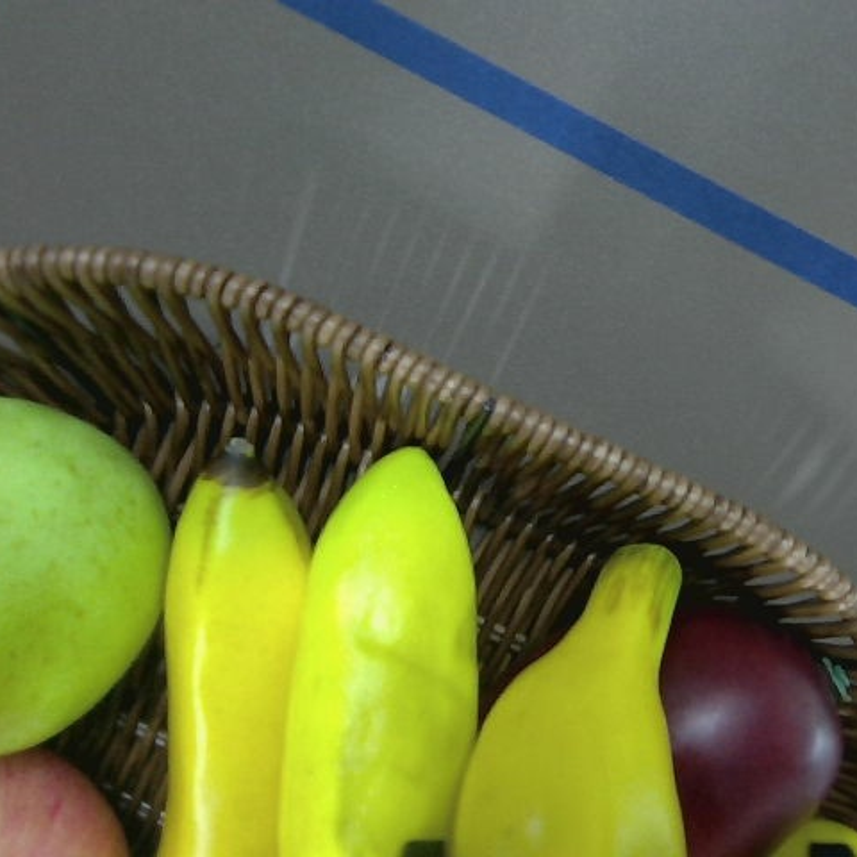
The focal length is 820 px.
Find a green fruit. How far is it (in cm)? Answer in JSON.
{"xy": [75, 522], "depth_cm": 15.6}
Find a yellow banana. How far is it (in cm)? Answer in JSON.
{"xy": [241, 549], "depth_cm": 16.6}
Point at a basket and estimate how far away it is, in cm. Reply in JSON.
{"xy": [183, 356], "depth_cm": 18.4}
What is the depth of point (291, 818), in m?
0.144
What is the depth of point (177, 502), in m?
0.205
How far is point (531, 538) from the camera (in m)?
0.208
